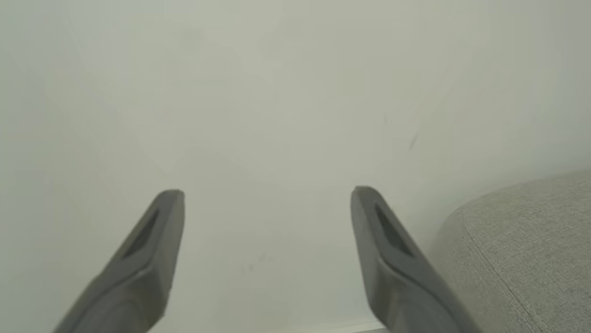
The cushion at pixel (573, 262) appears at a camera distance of 0.284 m.
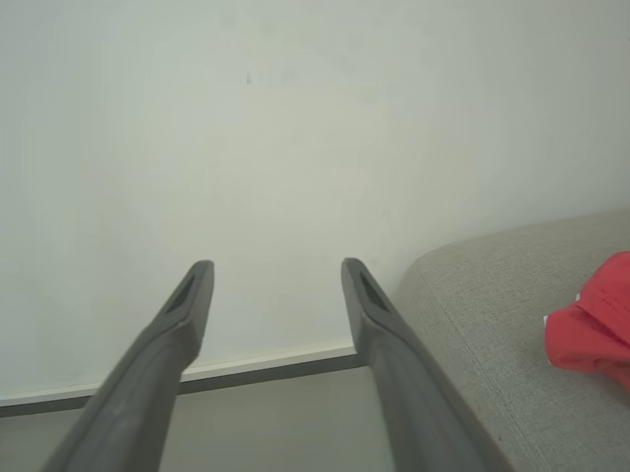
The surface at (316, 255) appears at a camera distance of 0.552 m.
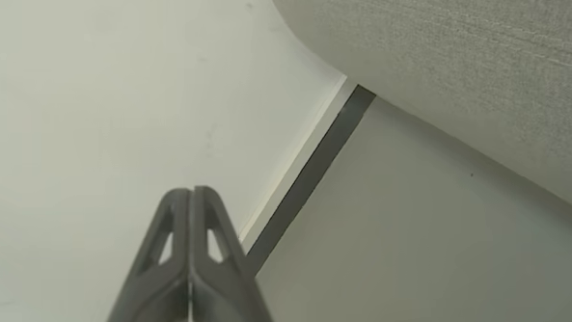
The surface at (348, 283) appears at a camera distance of 0.619 m.
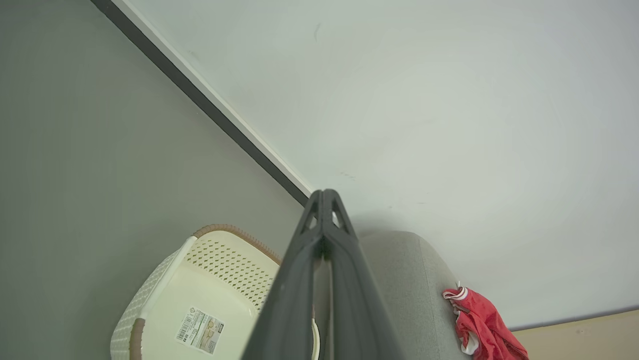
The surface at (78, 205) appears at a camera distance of 0.349 m.
